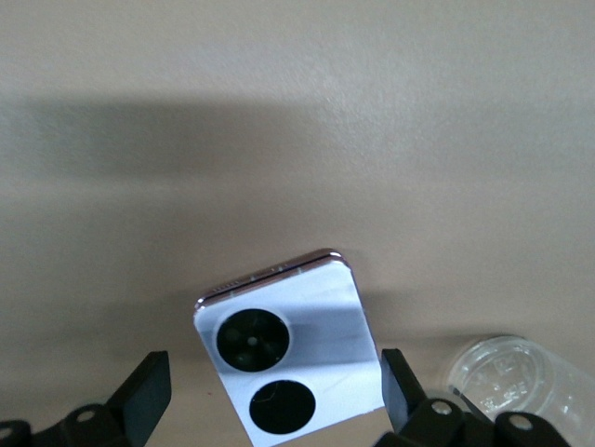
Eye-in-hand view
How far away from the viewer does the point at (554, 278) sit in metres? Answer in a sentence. I'd estimate 0.181 m.
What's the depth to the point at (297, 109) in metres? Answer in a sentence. It's about 0.148 m away.
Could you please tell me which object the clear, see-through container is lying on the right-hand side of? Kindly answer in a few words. The phone
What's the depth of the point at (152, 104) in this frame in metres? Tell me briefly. Around 0.142 m.
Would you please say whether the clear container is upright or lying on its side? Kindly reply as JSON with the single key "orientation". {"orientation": "lying on its side"}
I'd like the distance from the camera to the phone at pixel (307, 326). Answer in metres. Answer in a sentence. The phone at pixel (307, 326) sits about 0.167 m away.
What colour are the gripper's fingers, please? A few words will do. Black
